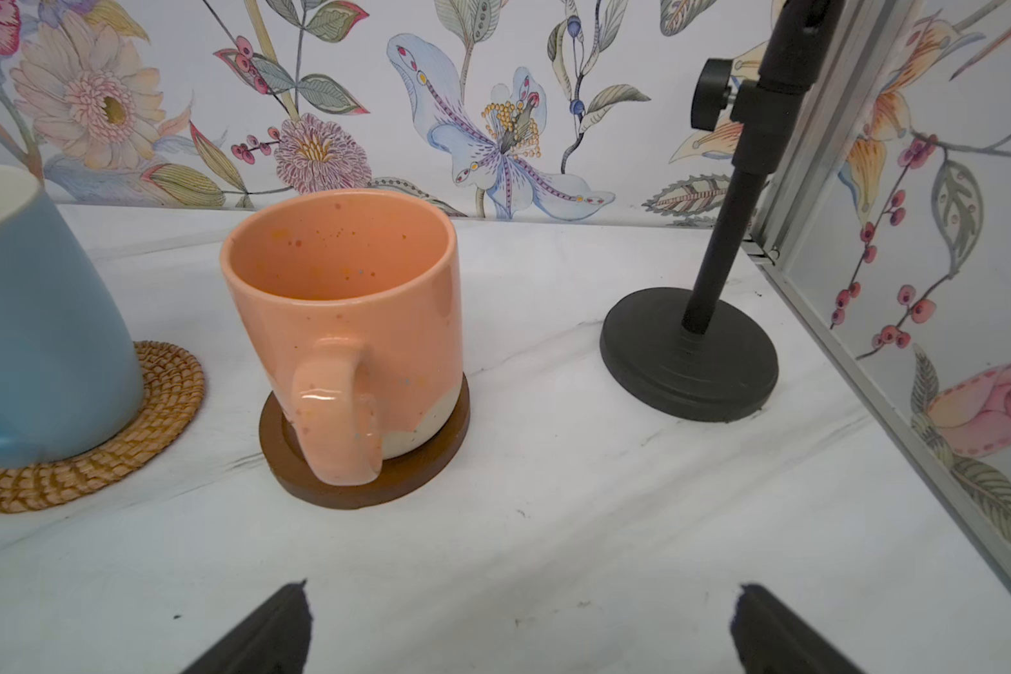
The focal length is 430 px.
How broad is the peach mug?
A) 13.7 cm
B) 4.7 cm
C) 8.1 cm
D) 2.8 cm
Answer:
C
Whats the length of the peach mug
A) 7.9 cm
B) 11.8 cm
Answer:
B
